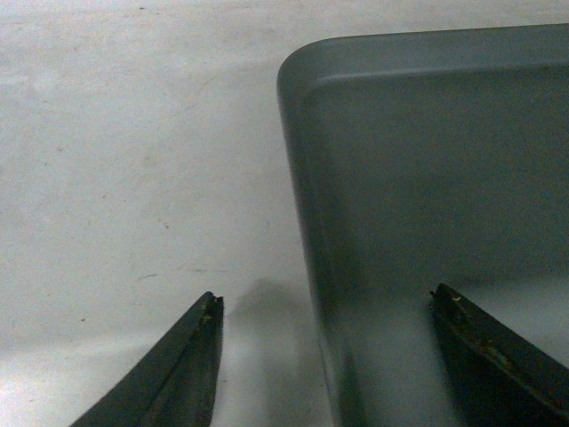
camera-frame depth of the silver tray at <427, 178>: 5.3 inches.
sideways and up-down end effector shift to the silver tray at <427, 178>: 1.7 inches to the right, 0.6 inches up.
